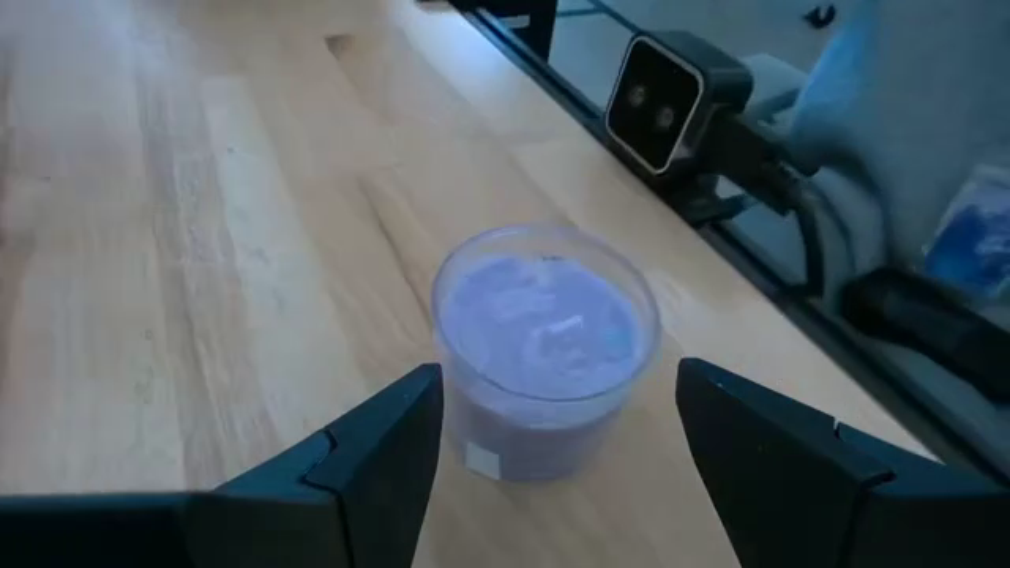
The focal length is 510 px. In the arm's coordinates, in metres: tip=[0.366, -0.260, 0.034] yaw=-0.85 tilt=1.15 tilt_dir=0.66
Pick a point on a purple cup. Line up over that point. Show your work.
Purple cup: pixel (545, 366)
Where the gripper would land: (554, 385)
Error right in the picture ≈ -0.002 m
Error up in the picture ≈ 0.005 m
Picture right, in the arm's axes = (cos(yaw), sin(yaw)) = (cos(-0.85), sin(-0.85)) = (0.660, -0.751)
Picture up, in the arm's axes = (-sin(yaw), cos(yaw)) = (0.751, 0.660)
Move = error right * picture right + error up * picture up = -0.002 * (0.660, -0.751) + 0.005 * (0.751, 0.660) = (0.002, 0.005) m
Goal = tip + move = (0.366, -0.260) + (0.002, 0.005) = (0.368, -0.255) m
Distance to move = sqrt(0.002^2 + 0.005^2) = 0.005 m
Lined up before the move (within 0.02 m)? 0.005 < 0.02, so yes
